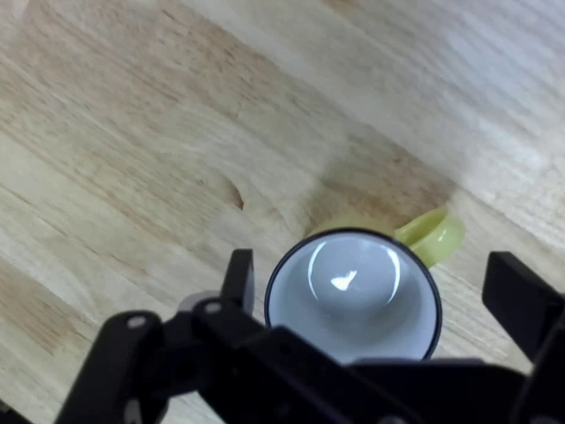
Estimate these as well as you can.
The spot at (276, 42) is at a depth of 30.6 cm.
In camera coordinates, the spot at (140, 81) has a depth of 32.9 cm.
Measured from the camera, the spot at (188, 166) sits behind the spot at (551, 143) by 4.9 cm.
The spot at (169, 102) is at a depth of 32.8 cm.
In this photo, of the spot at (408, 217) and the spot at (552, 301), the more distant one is the spot at (408, 217).
